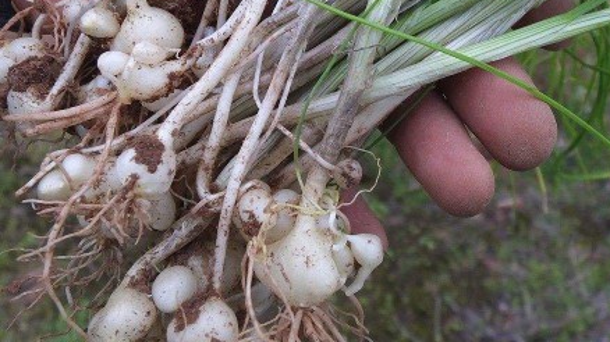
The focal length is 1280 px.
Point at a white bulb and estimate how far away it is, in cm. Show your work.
Position in the image: (149, 29)
Endpoints: (114, 36), (181, 27)
Size in the image = sqrt((181 - 114)**2 + (36 - 27)**2) = 68 px
Real size ~ 1.6 cm
Distance from the camera = focal length * real size / size in the image = 1280 * 1.6 / 68 = 30.1 cm
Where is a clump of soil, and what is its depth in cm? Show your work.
Position in the image: (35, 75)
Endpoints: (7, 82), (61, 66)
Size in the image = sqrt((61 - 7)**2 + (82 - 66)**2) = 56 px
Real size ~ 1.4 cm
Distance from the camera = focal length * real size / size in the image = 1280 * 1.4 / 56 = 32.0 cm
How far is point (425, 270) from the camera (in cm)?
46.9
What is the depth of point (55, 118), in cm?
30.5
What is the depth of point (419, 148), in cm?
32.3
